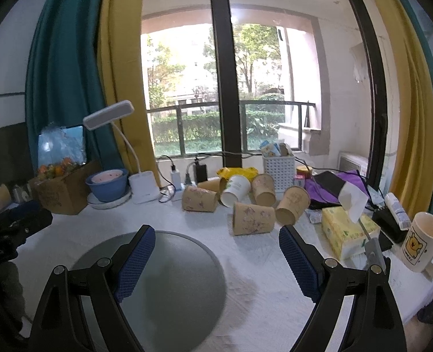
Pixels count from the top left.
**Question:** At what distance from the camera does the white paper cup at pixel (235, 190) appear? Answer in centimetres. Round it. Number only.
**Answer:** 47

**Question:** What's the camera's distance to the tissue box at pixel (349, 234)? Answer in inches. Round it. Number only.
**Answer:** 9

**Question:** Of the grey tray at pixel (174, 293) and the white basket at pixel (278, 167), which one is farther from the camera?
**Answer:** white basket

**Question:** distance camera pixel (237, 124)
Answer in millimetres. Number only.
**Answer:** 634

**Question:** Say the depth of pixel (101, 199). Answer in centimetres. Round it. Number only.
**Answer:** 51

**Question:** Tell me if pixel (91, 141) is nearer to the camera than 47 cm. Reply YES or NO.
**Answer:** NO

